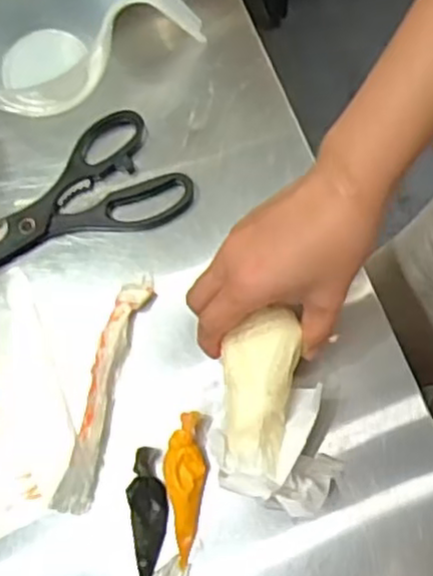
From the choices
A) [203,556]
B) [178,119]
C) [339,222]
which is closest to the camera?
[339,222]

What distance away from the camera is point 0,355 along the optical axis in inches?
19.43

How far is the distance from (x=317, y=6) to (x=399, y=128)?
133.6 cm

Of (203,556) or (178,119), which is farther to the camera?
(178,119)

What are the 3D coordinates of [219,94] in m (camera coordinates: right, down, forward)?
(0.003, -0.143, 0.539)

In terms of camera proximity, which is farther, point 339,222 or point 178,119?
point 178,119

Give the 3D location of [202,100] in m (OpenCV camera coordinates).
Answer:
(-0.008, -0.138, 0.539)

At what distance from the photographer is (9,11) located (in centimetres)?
54.8

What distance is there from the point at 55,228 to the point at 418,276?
13.73 inches

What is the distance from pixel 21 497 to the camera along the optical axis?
1.528 ft

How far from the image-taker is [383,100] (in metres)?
0.34

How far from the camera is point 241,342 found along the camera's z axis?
41.6cm

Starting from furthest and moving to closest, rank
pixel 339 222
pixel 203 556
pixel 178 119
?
pixel 178 119, pixel 203 556, pixel 339 222

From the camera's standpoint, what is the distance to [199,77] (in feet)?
1.79

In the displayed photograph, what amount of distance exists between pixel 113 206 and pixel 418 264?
306 mm

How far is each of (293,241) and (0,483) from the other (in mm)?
257

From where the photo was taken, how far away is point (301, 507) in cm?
39.9

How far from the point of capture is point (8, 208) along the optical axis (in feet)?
1.77

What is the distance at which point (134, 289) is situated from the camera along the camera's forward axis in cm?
48.6

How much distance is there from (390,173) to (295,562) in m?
0.25

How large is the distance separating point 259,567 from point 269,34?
1.42m

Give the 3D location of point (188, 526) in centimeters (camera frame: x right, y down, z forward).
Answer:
(-1.7, 15.3, 44.1)
